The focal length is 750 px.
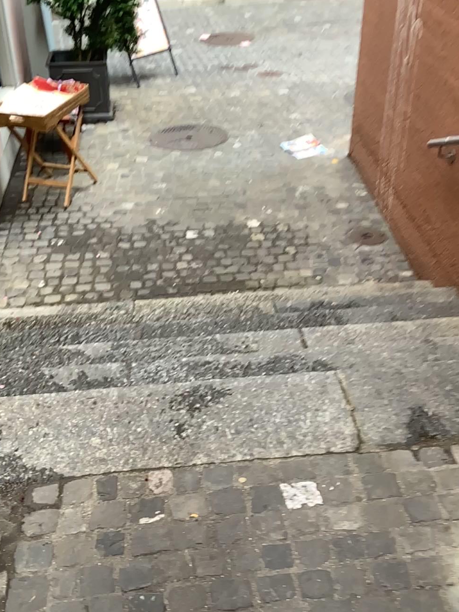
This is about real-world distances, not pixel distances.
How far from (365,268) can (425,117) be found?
997mm

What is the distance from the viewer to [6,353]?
3.28m

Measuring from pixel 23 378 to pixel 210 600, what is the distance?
140cm

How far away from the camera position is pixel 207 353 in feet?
9.81

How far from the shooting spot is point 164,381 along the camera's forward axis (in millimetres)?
2637

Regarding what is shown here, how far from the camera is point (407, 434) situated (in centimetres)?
229

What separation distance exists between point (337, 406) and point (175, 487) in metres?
0.61

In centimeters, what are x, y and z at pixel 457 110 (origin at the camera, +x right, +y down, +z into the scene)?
(121, -103, 394)

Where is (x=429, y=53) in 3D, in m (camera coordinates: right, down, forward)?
(1.14, -1.44, 4.27)

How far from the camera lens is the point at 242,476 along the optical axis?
2.16m

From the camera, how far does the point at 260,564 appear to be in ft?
6.17

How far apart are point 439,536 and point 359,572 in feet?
0.82

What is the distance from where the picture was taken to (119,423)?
2365 millimetres

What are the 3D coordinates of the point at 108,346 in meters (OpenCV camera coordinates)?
(-0.53, 0.18, 3.32)

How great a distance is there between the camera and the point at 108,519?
79.7 inches

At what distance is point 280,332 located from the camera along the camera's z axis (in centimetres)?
332
